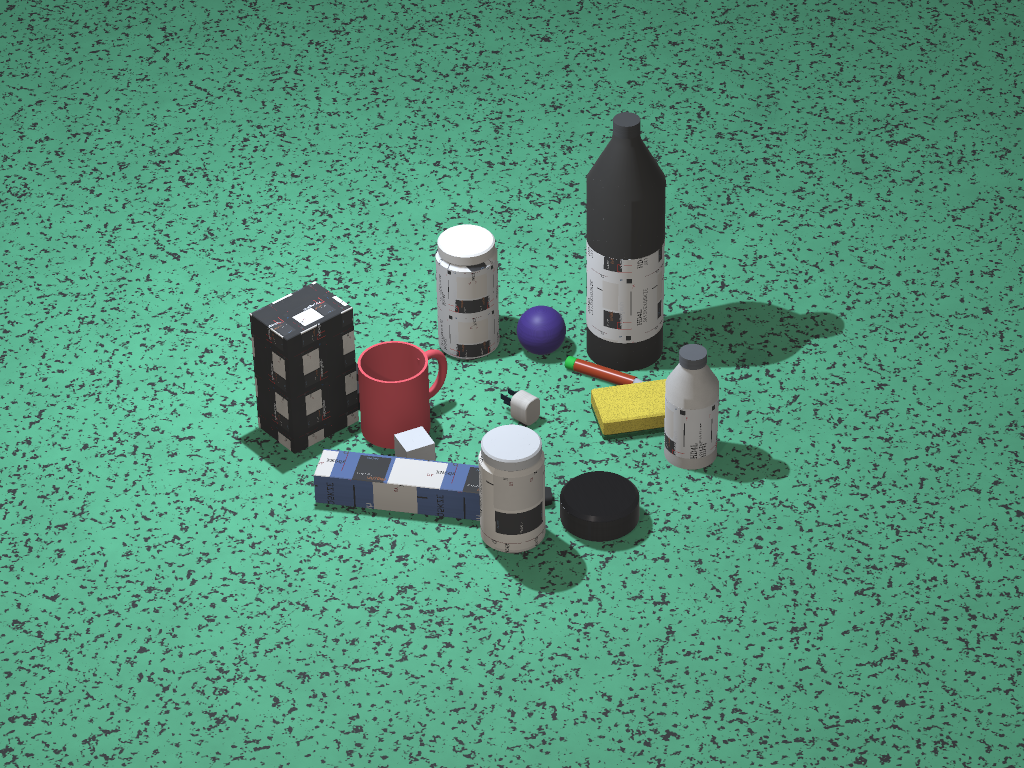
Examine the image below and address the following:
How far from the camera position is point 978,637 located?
126.33 inches

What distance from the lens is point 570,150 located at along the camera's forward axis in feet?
12.960

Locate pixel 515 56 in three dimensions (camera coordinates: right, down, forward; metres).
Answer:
(0.005, -0.431, 4.134)

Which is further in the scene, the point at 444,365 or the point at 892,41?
the point at 892,41

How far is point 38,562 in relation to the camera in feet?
10.907

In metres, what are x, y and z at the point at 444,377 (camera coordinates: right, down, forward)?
(-0.076, -0.007, 3.511)

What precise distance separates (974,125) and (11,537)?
1.376m

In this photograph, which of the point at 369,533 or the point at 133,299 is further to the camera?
the point at 133,299

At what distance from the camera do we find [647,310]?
139.21 inches

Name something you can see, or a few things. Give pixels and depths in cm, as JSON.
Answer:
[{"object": "marker", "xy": [600, 371], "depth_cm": 355.8}, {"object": "bottle", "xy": [625, 252], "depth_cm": 347.9}]

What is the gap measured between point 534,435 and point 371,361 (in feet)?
0.913

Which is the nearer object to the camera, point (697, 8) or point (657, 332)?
point (657, 332)

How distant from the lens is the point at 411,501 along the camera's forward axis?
3370 millimetres

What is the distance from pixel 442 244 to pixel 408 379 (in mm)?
189

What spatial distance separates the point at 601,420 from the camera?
3471mm

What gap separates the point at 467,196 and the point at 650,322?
417 millimetres

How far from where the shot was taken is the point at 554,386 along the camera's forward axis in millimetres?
3558

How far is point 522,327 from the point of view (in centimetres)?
357.9
